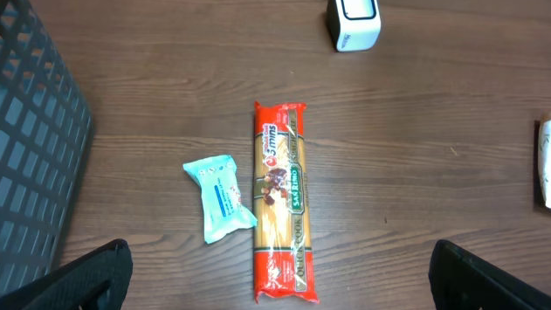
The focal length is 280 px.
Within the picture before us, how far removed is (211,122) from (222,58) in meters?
0.14

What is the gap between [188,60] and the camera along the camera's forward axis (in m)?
0.54

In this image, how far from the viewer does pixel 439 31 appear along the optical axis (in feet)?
2.19

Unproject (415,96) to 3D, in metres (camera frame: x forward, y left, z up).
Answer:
(0.576, -0.285, 0.120)

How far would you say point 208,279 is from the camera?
39.7cm

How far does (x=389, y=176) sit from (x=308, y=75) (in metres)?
0.25

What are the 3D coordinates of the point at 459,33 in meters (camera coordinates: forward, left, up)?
(0.671, -0.441, 0.291)

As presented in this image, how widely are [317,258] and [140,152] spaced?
0.33 meters

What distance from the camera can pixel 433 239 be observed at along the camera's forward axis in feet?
1.51

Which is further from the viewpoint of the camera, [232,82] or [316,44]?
[316,44]

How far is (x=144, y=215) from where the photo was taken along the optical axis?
1.381 feet

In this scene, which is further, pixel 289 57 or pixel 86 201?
pixel 289 57

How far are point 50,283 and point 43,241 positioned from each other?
340 millimetres

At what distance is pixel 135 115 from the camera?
0.48 meters

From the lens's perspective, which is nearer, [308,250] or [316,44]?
[308,250]

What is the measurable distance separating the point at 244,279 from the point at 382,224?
234mm

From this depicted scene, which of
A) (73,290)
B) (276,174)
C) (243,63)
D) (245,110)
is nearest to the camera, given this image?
(73,290)

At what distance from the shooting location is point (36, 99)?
0.30m

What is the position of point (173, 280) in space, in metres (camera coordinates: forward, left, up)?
(0.391, 0.142, -0.175)

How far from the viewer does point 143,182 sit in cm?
44.0

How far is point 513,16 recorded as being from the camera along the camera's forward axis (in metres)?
0.72

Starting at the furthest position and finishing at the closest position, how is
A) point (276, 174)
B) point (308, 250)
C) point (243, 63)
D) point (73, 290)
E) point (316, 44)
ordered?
point (316, 44) → point (243, 63) → point (276, 174) → point (308, 250) → point (73, 290)

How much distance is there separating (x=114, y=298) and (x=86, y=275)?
0.02 meters
